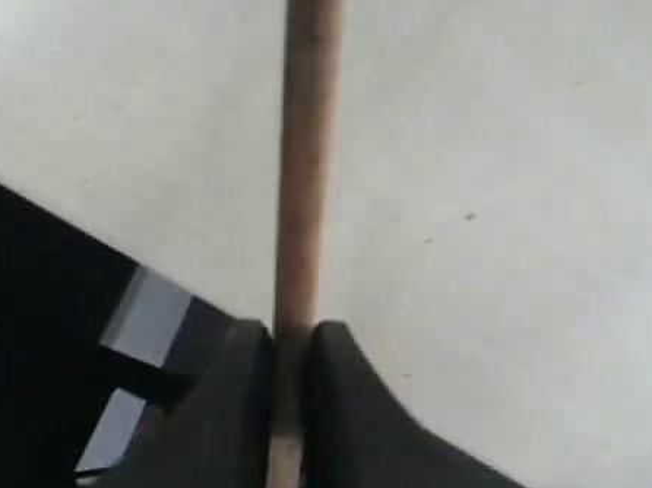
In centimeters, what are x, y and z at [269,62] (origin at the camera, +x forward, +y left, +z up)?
(16.6, 1.3, 4.3)

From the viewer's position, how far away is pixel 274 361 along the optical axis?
0.103 meters

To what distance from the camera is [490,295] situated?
206 mm

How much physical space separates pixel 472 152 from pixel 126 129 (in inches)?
3.41

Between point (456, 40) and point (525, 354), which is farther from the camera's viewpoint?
point (525, 354)

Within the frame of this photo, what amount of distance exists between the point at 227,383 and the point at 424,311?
4.60 inches

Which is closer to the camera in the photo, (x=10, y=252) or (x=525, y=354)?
(x=525, y=354)

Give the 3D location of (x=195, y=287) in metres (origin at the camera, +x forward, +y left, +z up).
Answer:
(0.186, 0.034, -0.011)

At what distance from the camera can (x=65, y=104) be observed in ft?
0.526

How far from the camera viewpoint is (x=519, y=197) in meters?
0.194

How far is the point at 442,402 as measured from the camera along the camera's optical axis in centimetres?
21.8

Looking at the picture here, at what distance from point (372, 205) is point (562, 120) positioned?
0.052 m

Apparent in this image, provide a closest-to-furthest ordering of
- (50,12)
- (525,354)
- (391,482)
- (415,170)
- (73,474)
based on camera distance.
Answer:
(391,482)
(50,12)
(415,170)
(525,354)
(73,474)

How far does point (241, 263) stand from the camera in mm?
186

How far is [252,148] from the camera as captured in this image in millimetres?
174

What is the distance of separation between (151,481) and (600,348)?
0.180 metres

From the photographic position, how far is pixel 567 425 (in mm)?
232
